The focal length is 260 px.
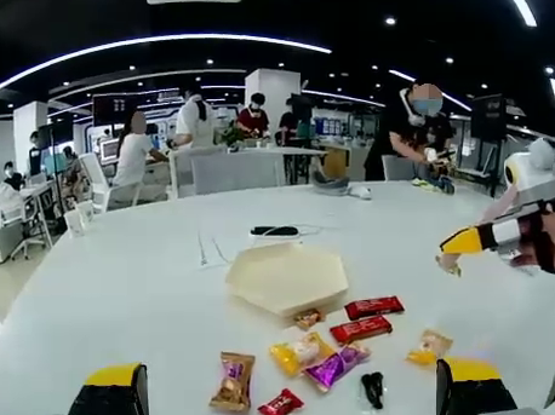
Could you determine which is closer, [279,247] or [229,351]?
[229,351]

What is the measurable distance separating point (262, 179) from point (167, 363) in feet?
3.401

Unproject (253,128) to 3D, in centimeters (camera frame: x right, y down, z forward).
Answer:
(-39.4, -131.6, 411.8)

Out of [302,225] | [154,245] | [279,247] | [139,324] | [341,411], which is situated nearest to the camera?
[341,411]

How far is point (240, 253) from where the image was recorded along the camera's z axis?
48.9 cm

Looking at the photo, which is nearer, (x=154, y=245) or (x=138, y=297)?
(x=138, y=297)

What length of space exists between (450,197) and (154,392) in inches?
58.76

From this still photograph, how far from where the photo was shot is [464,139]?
486.2 cm

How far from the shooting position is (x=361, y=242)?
0.620 meters

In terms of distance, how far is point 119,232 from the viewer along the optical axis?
0.680 m

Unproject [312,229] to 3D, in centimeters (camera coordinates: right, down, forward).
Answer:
(9.5, 5.9, 69.9)

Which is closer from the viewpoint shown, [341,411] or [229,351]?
[341,411]

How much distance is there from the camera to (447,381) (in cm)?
6.5

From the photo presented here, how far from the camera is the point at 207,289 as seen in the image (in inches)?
16.67

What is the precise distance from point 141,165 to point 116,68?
369.6 centimetres

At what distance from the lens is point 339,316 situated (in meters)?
0.359

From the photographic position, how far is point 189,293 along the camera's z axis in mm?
412

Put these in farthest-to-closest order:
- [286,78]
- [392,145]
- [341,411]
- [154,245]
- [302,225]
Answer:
[286,78] > [392,145] > [302,225] > [154,245] > [341,411]

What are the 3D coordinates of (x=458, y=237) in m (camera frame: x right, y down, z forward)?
(0.204, 0.027, 0.236)

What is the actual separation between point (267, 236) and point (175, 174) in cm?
147.6

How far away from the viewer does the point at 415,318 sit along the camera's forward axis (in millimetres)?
338

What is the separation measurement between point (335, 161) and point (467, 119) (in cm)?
377.3

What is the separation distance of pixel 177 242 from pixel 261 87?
18.934 ft
